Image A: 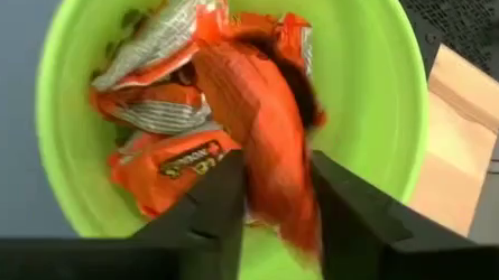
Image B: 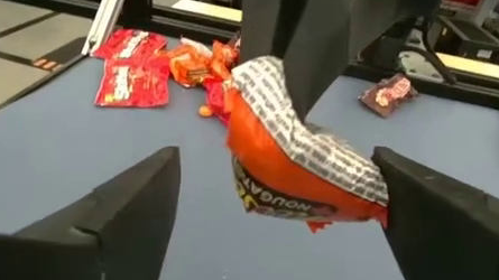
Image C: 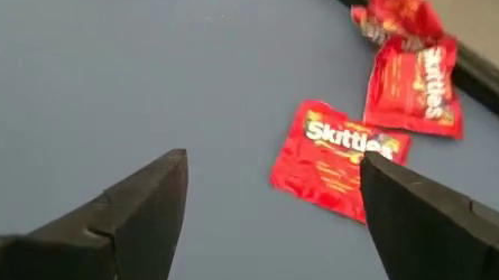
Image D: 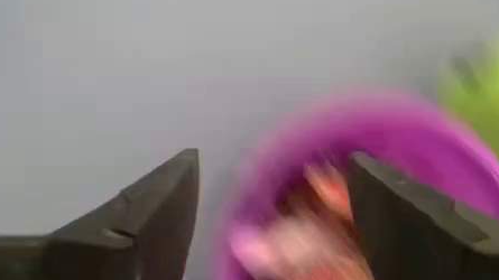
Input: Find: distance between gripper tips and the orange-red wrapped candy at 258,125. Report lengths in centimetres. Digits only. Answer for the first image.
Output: 2.2
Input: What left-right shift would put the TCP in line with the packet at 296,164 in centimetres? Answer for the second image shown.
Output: right 0.2
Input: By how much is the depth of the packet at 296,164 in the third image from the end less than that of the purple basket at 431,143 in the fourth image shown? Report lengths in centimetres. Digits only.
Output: 12.1
